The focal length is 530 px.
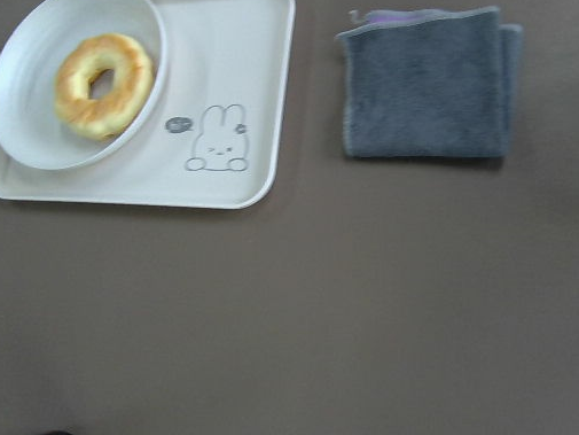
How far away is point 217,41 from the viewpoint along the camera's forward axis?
496 millimetres

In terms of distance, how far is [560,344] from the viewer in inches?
13.57

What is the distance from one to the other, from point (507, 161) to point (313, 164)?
0.151 metres

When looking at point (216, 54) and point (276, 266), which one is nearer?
point (276, 266)

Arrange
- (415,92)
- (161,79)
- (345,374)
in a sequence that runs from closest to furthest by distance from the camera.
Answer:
(345,374) < (415,92) < (161,79)

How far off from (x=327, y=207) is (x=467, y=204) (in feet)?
0.353

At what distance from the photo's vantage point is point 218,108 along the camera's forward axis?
18.81 inches

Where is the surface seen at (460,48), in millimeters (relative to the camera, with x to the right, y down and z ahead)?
(134, -133, 408)

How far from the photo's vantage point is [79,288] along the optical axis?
1.585ft

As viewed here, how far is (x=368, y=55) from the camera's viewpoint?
433 mm

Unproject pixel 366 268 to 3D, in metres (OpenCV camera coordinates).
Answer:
(0.058, 0.038, 0.401)

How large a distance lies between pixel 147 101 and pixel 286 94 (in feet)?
0.411

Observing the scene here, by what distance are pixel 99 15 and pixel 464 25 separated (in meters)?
0.363

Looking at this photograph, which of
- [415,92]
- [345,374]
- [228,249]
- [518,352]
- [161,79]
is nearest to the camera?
[518,352]

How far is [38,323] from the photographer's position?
48.9 cm

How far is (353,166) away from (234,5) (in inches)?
8.07

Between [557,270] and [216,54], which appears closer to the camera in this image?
[557,270]

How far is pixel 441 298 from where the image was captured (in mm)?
377

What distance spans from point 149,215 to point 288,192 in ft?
0.428

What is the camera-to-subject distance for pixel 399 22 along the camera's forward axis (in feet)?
1.404

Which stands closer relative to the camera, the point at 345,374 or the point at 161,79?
the point at 345,374

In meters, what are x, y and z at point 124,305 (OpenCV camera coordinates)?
(-0.141, 0.075, 0.463)

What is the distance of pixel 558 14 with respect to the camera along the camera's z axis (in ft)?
1.302
